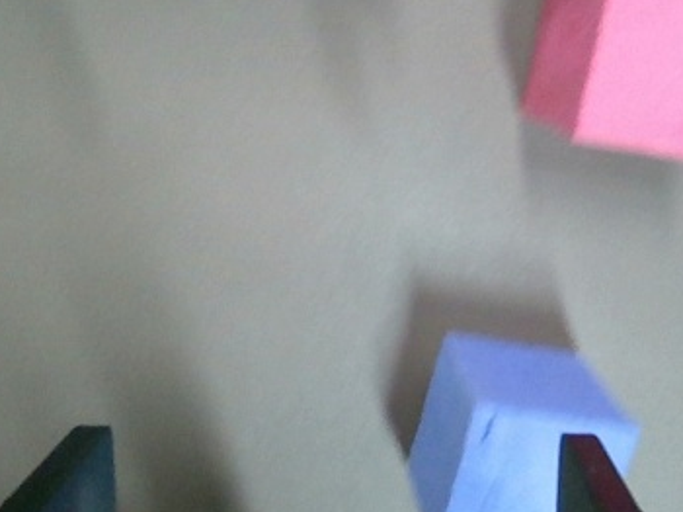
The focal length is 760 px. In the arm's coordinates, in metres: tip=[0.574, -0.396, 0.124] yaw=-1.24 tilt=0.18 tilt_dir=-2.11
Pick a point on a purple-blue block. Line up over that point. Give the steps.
Purple-blue block: at (502, 401)
Where the gripper would land: (318, 274)
Offset right in the picture ~ 0.059 m
Offset up in the picture ~ -0.031 m
Picture right, in the arm's axes = (cos(yaw), sin(yaw)) = (cos(-1.24), sin(-1.24)) = (0.325, -0.946)
Picture up, in the arm's axes = (-sin(yaw), cos(yaw)) = (0.946, 0.325)
Move = offset right * picture right + offset up * picture up = 0.059 * (0.325, -0.946) + (-0.031) * (0.946, 0.325) = (-0.010, -0.066) m
Target = tip + move = (0.574, -0.396) + (-0.010, -0.066) = (0.564, -0.462) m
Length of the move = sqrt((-0.010)**2 + (-0.066)**2) = 0.067 m
Lined up before the move (within 0.02 m)? 0.067 >= 0.02, so no
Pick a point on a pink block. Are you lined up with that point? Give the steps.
Pink block: at (662, 45)
Where the gripper would land: (318, 274)
Offset right in the picture ~ 0.103 m
Offset up in the picture ~ 0.086 m
Picture right, in the arm's axes = (cos(yaw), sin(yaw)) = (cos(-1.24), sin(-1.24)) = (0.325, -0.946)
Picture up, in the arm's axes = (-sin(yaw), cos(yaw)) = (0.946, 0.325)
Move = offset right * picture right + offset up * picture up = 0.103 * (0.325, -0.946) + 0.086 * (0.946, 0.325) = (0.115, -0.069) m
Target = tip + move = (0.574, -0.396) + (0.115, -0.069) = (0.689, -0.465) m
Length of the move = sqrt(0.115**2 + (-0.069)**2) = 0.134 m
Lined up (within 0.02 m)? 0.134 >= 0.02, so no
